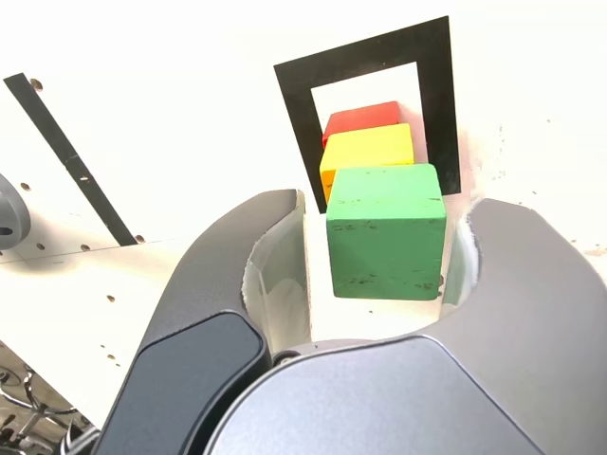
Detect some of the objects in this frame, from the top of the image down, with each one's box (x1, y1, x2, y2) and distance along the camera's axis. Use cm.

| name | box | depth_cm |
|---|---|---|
| red block | [322, 101, 400, 148] | 20.3 |
| yellow block | [320, 124, 414, 202] | 16.6 |

